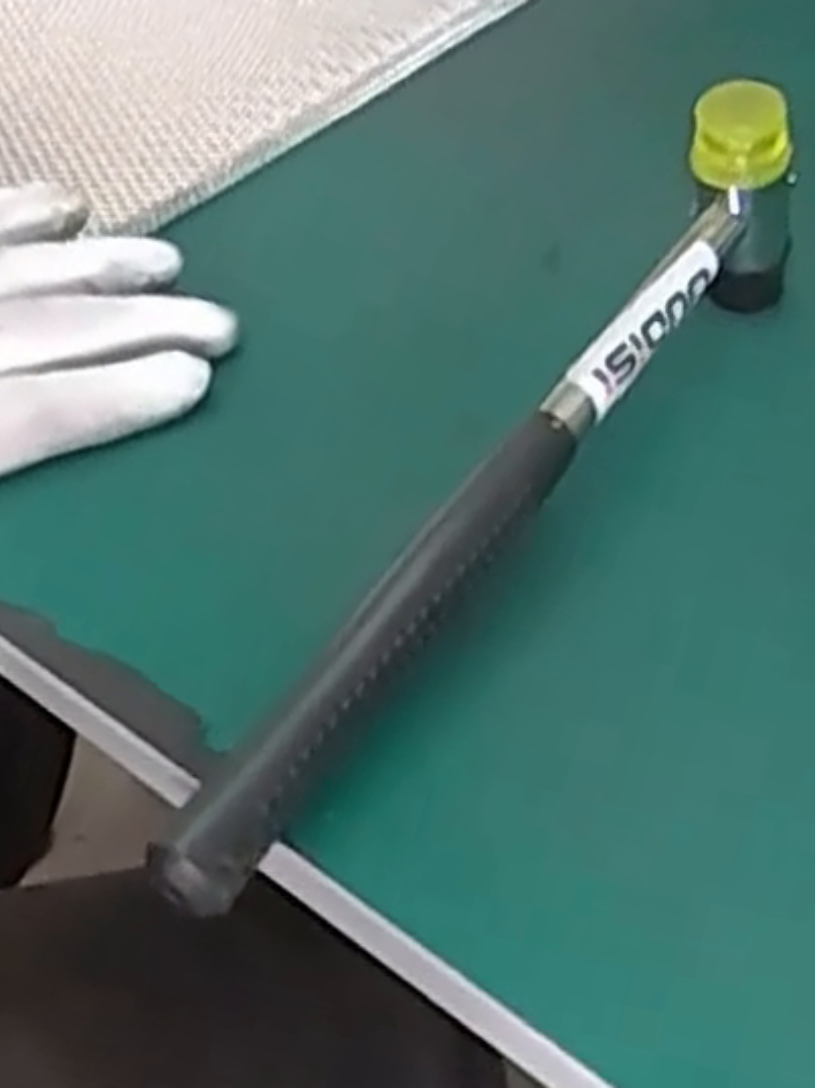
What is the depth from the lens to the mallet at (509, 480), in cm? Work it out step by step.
Opposite edges: (789, 105), (198, 917)
Actual span across the view ≈ 22.4 cm
Apparent span = √((789 - 198)² + (917 - 105)²) = 1004 px
Focal length ≈ 1440 px
Distance = focal length · actual span / apparent span = 1440 · 22.4 / 1004 = 32.1 cm
